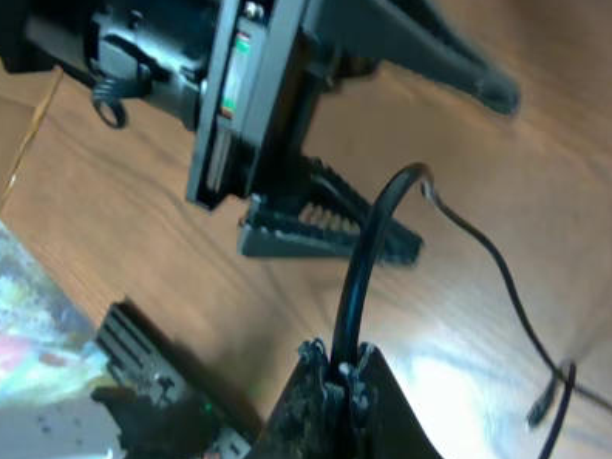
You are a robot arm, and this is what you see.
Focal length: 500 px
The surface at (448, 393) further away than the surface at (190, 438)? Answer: No.
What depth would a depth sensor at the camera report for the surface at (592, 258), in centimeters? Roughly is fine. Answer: Approx. 40 centimeters.
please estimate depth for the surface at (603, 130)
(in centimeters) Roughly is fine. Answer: Approx. 40 centimeters.
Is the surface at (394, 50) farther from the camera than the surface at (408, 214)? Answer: No.
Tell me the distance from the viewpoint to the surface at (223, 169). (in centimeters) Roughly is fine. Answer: Approx. 20 centimeters.
